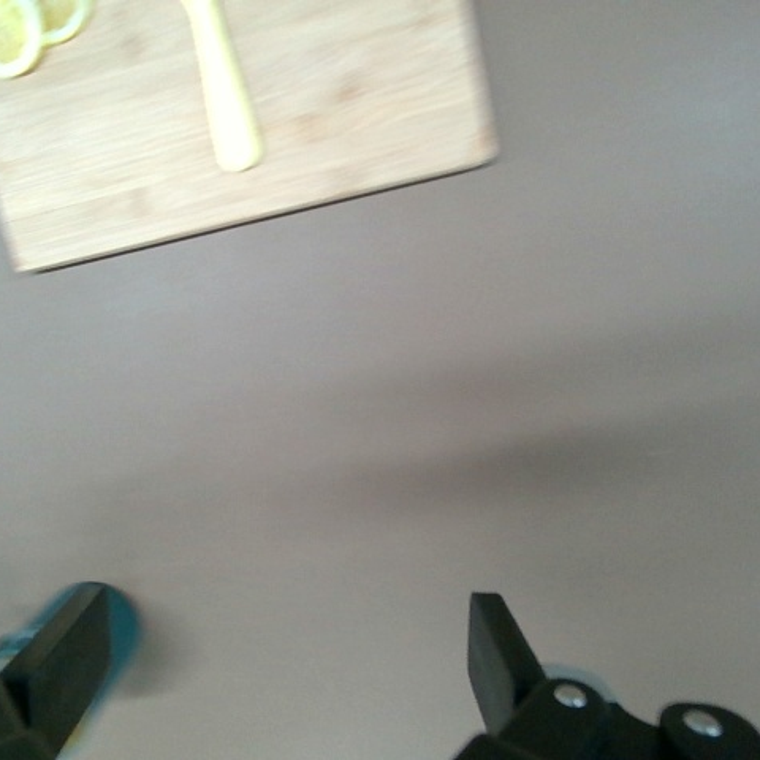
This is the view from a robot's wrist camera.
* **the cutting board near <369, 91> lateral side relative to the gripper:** right
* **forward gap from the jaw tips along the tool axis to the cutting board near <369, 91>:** 26 cm
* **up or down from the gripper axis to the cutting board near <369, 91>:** up
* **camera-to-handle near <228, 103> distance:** 40 cm
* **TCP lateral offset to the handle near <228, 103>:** 6 cm to the left
